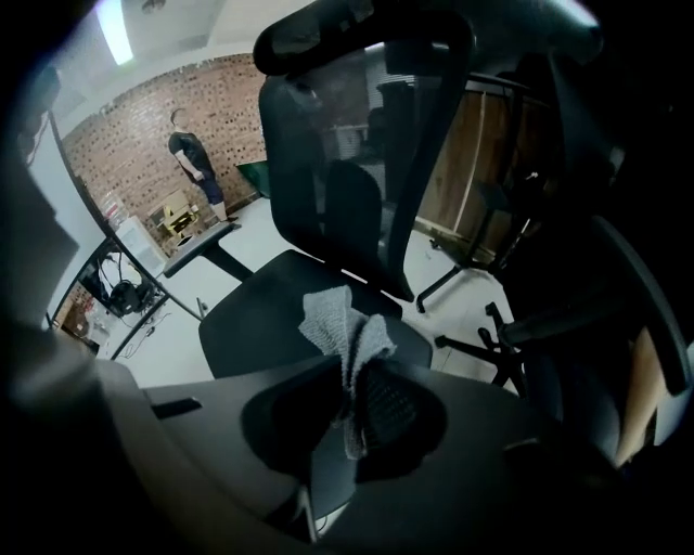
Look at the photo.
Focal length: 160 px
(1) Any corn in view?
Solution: No
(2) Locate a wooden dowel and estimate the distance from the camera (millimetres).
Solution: Wooden dowel not found
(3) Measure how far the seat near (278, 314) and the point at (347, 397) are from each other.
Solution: 385 mm
